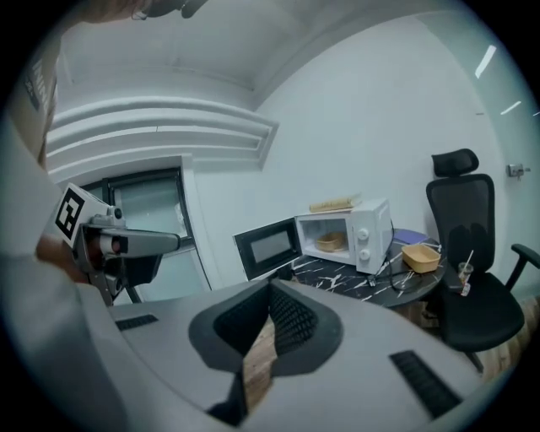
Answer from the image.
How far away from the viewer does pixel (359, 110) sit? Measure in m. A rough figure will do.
Approx. 0.73 meters

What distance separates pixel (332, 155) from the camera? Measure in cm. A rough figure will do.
Approx. 101 centimeters

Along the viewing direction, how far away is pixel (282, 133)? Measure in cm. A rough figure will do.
Approx. 135 centimeters

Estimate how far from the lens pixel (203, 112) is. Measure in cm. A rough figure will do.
Approx. 99 centimeters

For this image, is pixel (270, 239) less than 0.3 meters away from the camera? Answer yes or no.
No

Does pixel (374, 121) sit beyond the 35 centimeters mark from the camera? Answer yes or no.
Yes

